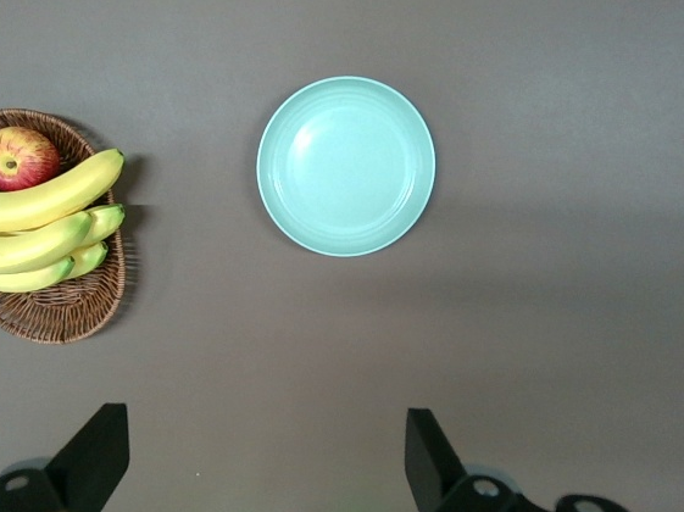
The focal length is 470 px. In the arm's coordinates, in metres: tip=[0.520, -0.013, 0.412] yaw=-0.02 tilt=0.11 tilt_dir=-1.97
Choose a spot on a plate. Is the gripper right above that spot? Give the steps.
Plate: pixel (346, 150)
Going straight down, the gripper lands at: (301, 247)
Offset right in the image ~ 0.053 m
Offset up in the image ~ 0.109 m
Image right, in the arm's axes = (cos(yaw), sin(yaw)) = (cos(-0.02), sin(-0.02)) = (1.000, -0.020)
Image up, in the arm's axes = (-sin(yaw), cos(yaw)) = (0.020, 1.000)
Move = offset right * image right + offset up * image up = 0.053 * (1.000, -0.020) + 0.109 * (0.020, 1.000) = (0.055, 0.108) m
New position = tip + move = (0.520, -0.013) + (0.055, 0.108) = (0.575, 0.095) m
Length of the move = sqrt(0.055**2 + 0.108**2) = 0.121 m
Lined up (within 0.02 m)? 0.121 >= 0.02, so no
